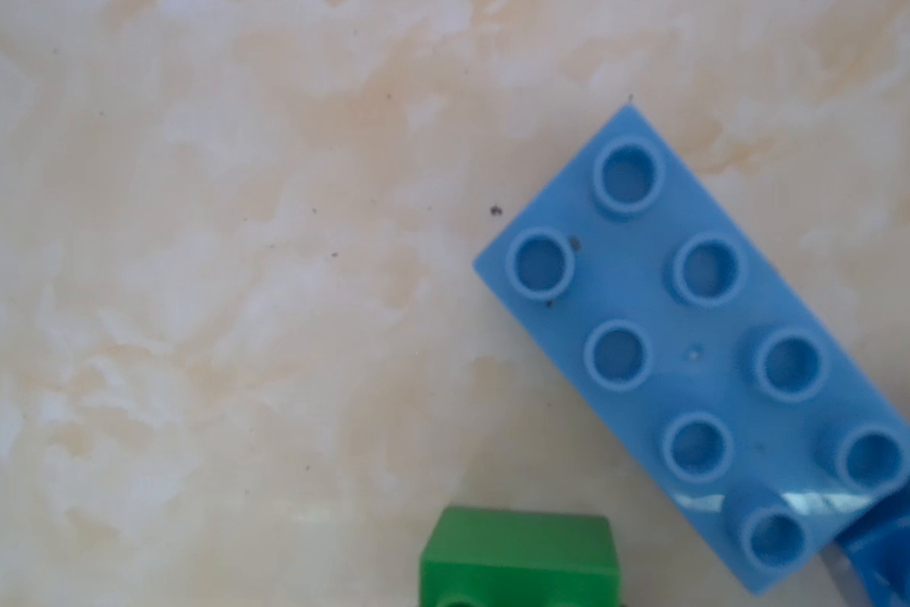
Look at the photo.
Say someone nudges the light blue brick at (624, 269) straight away from the middle of the picture. Would it slide left or right?
right
If arms enter from the left and right edges of the photo and the nearer arm always does the grasp, should the right arm take the light blue brick at (624, 269)?
yes
